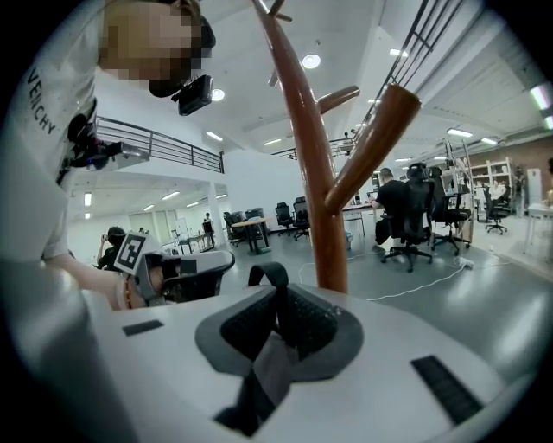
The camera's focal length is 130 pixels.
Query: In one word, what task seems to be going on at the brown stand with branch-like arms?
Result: Hanging
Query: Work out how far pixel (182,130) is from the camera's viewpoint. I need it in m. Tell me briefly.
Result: Around 3.63m.
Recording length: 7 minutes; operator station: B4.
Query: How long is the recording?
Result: 7 minutes
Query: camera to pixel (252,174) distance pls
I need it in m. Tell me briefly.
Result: About 4.91m.
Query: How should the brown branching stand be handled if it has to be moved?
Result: Hold it by its main upright and keep it vertical so it doesn't tip over.
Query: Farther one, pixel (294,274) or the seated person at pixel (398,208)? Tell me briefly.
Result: Pixel (294,274).
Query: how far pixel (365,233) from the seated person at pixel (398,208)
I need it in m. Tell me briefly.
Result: Around 1.97m, point to point.
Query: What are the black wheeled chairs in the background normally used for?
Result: They are normally used for sitting at a desk while working.
